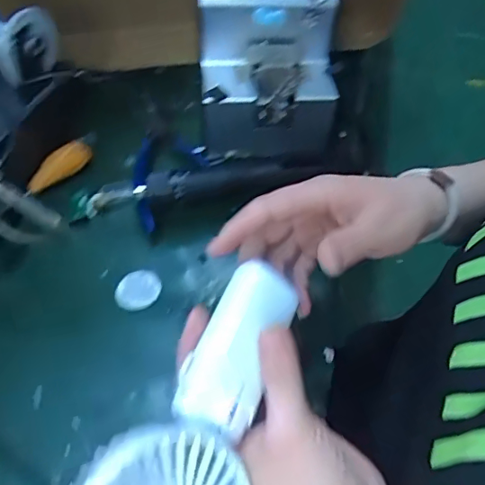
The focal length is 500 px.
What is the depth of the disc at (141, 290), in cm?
41.4
